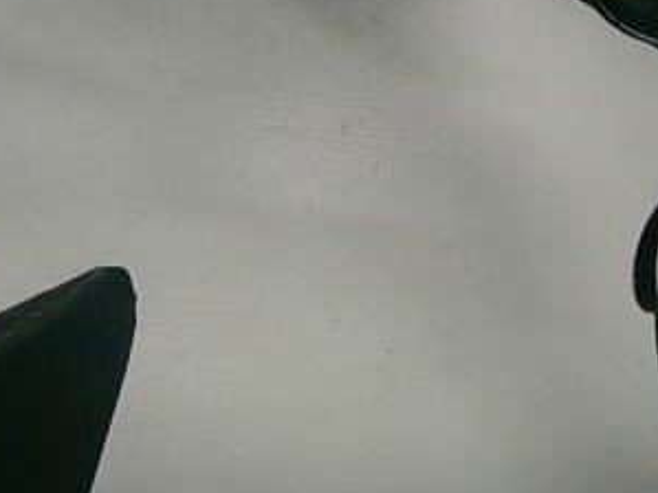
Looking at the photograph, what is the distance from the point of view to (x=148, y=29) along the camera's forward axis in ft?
1.091

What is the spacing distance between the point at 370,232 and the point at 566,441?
0.615 ft

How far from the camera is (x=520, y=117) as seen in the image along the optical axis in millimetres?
441

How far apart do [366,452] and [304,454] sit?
0.034m

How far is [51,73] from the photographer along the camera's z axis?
316 millimetres

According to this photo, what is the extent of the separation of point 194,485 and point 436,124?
0.195 m

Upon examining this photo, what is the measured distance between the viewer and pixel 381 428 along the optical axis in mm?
414

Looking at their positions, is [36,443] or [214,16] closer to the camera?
[36,443]

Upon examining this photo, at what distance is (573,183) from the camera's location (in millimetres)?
467

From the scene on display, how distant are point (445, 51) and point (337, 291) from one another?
0.417ft

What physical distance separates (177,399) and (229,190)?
8.6cm

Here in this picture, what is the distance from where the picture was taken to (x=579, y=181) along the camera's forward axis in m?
0.470

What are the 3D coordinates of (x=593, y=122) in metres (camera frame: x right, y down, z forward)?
(0.149, -0.070, 0.471)

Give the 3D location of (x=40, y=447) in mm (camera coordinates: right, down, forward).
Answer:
(-38, 27, 121)

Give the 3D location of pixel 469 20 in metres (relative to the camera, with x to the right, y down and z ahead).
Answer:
(0.070, -0.112, 0.415)

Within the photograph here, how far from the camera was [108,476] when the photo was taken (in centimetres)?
34.6

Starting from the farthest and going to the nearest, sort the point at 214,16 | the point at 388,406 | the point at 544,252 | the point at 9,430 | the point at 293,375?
the point at 544,252 → the point at 388,406 → the point at 293,375 → the point at 214,16 → the point at 9,430

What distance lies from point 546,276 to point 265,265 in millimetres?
173

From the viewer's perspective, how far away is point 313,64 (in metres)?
0.372

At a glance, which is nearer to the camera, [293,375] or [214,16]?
[214,16]

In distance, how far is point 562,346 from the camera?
18.74 inches

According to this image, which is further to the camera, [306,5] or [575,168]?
[575,168]

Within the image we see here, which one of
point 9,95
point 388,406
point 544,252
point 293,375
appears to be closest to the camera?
point 9,95
